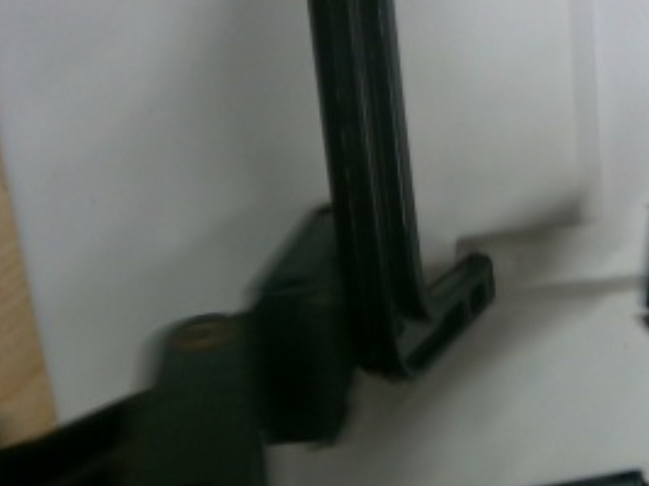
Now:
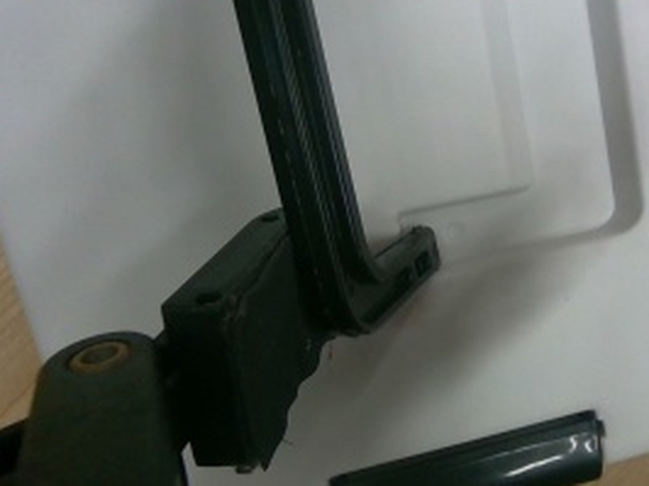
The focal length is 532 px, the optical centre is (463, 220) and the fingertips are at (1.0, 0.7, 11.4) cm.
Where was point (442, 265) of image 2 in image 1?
[498, 299]
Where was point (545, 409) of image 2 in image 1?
[586, 465]
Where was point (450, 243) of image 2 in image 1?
[507, 274]
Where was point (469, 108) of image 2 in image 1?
[544, 128]
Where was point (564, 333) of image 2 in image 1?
[617, 384]
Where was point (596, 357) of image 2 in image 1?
[648, 414]
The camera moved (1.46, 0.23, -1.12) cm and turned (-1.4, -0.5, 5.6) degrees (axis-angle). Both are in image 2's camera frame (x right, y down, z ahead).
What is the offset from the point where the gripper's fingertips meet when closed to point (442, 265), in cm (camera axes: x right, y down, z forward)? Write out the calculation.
Same point in image 1: (498, 299)
Lens distortion: small
Corrected for the turn = (498, 299) rotated by (1.4, 0.5, -5.6) degrees = (509, 282)
Parallax in x = 509 − 442 = 67 px
Pixels from centre = 509 − 463 = 46 px
Depth = (focal length × move right − pixels from centre × move ahead) ÷ parallax = (532 × 1.46 − 46 × (-1.12)) ÷ 67 = (776.72 − (-51.52)) ÷ 67 = 828.24 ÷ 67 = 12.4 cm
Right of the camera = (x − centre x) × depth ÷ focal length = (442 − 463) × 12.4 ÷ 532 = -0.5 cm
Down from the camera = (y − centre y) × depth ÷ focal length = (265 − 220) × 12.4 ÷ 532 = 1.0 cm
Offset = (right, down, depth) − fingertips = (-0.5, 1.0, 12.4) − (1.0, 0.7, 11.4) = (-1.5, 0.3, 1.0) cm
Between the fingers? maybe
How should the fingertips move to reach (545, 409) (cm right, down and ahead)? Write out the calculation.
Same point in image 1: (586, 465)
Lens distortion: small
Corrected for the turn = (586, 465) rotated by (1.4, 0.5, -5.6) degrees = (612, 437)
Parallax in x = 612 − 545 = 67 px
Pixels from centre = 612 − 463 = 149 px
Depth = (focal length × move right − pixels from centre × move ahead) ÷ parallax = (532 × 1.46 − 149 × (-1.12)) ÷ 67 = (776.72 − (-166.88)) ÷ 67 = 943.6 ÷ 67 = 14.1 cm
Right of the camera = (x − centre x) × depth ÷ focal length = (545 − 463) × 14.1 ÷ 532 = 2.2 cm
Down from the camera = (y − centre y) × depth ÷ focal length = (409 − 220) × 14.1 ÷ 532 = 5.0 cm
Offset = (right, down, depth) − fingertips = (2.2, 5.0, 14.1) − (1.0, 0.7, 11.4) = (1.2, 4.3, 2.7) cm
Between the fingers? no
